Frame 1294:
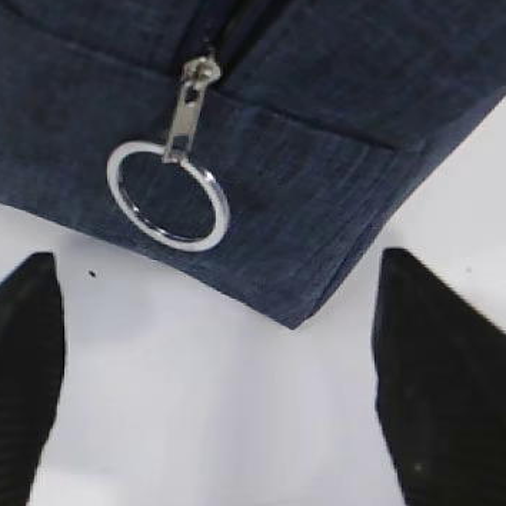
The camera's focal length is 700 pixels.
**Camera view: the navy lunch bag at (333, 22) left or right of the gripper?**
Right.

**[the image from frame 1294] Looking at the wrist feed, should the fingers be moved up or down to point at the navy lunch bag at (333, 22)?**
Up.

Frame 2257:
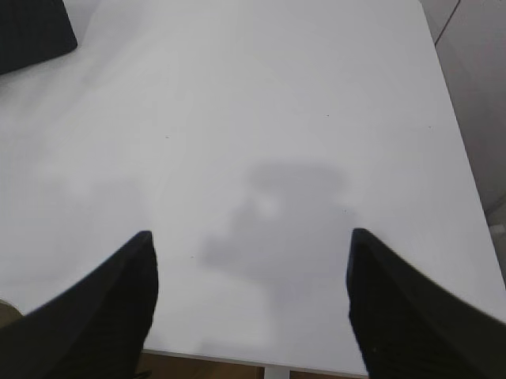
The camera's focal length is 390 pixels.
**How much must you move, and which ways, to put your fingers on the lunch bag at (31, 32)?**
9.5 inches left, 1.5 inches up, 14.8 inches forward.

